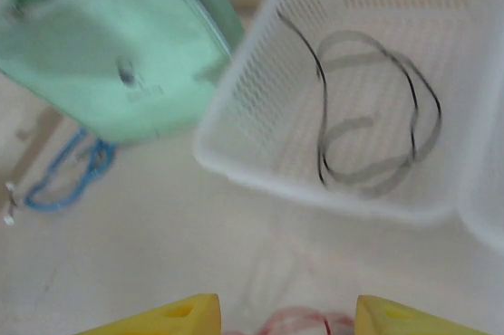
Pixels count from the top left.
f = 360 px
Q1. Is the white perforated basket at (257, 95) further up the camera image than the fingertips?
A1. yes

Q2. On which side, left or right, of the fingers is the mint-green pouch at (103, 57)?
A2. left

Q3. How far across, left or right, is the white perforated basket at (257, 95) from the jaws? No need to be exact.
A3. left 3 cm

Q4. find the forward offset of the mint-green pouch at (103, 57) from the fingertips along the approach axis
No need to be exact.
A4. about 35 cm

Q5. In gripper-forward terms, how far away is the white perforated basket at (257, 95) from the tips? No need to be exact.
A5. about 36 cm

